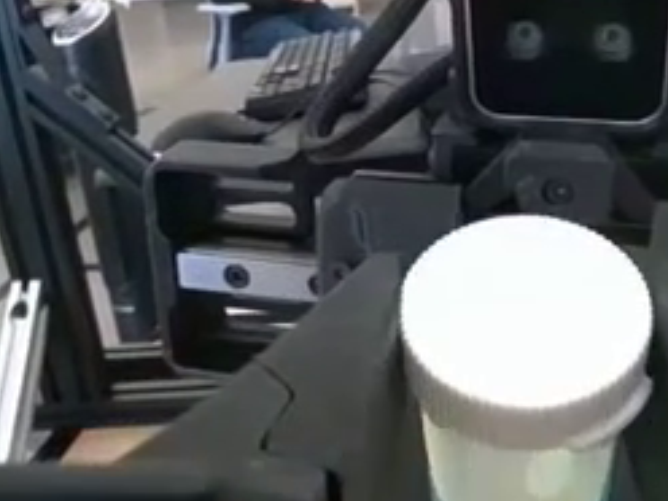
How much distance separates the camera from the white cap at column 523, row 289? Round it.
9 centimetres

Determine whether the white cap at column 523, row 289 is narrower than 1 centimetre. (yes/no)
No

